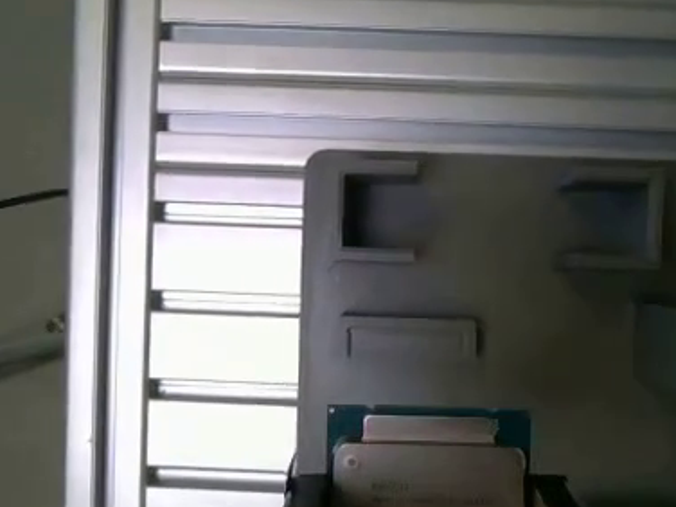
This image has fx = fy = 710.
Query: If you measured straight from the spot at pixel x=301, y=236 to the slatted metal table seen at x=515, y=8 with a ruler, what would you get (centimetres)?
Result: 13.7
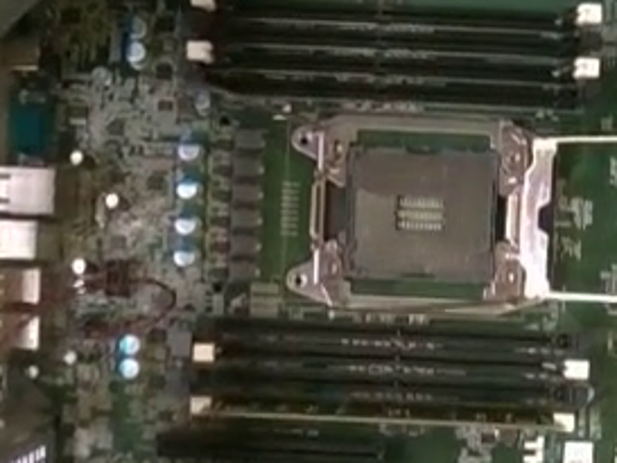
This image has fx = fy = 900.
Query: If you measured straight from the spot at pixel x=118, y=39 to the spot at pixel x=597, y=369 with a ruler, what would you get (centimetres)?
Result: 23.3
